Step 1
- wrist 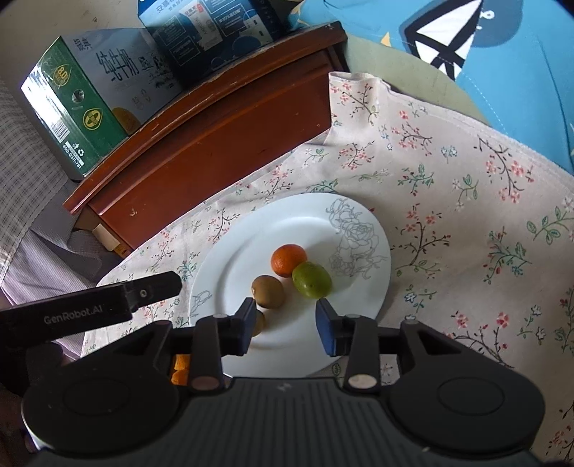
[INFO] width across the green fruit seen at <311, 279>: 3 cm
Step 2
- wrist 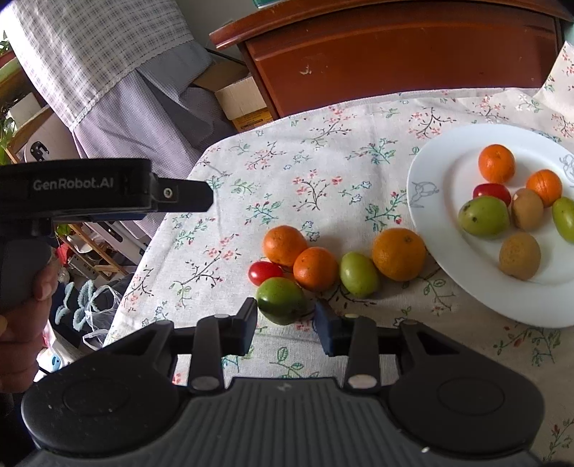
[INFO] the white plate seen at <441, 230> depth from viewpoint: 16 cm
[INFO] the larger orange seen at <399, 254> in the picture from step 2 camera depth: 14 cm
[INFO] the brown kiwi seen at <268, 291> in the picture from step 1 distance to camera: 22 cm
